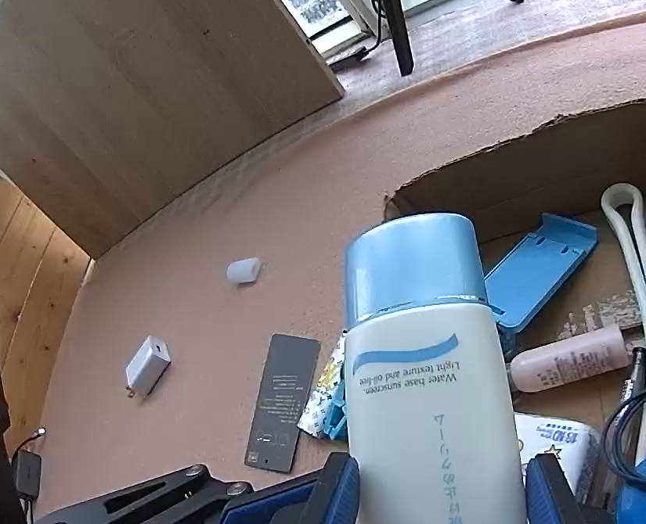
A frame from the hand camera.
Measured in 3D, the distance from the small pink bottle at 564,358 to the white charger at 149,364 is 38 centimetres.
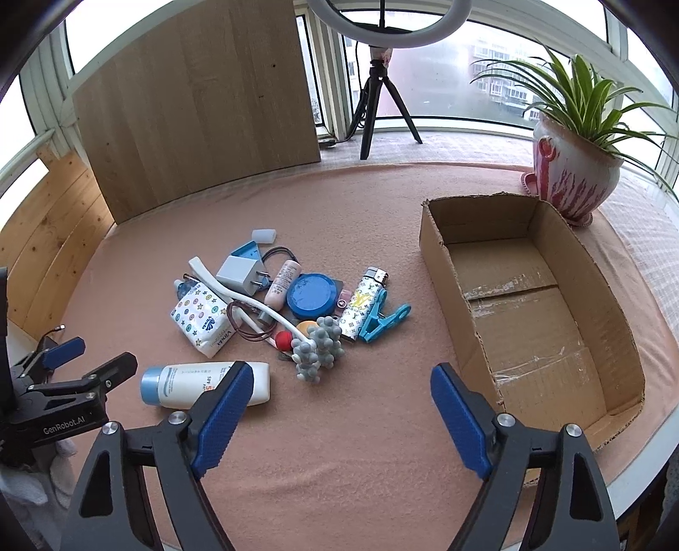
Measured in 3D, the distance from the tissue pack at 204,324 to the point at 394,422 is 19 centimetres.
